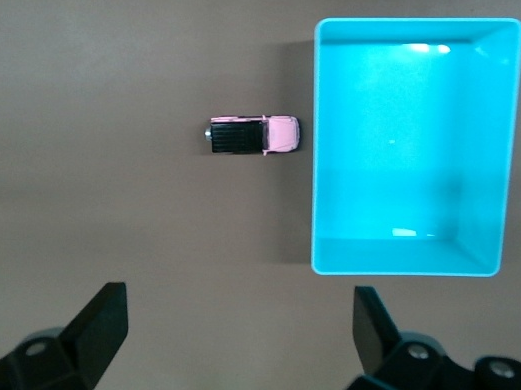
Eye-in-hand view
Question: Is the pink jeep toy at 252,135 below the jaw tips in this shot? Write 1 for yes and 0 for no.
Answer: 0.

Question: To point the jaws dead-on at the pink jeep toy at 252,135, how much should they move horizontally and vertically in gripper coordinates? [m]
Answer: Left: 0.009 metres / up: 0.038 metres.

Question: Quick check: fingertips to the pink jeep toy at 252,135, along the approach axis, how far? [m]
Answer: 0.379 metres.

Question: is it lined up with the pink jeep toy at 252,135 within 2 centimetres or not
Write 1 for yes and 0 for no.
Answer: 0

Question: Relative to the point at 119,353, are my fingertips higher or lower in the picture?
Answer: Higher.

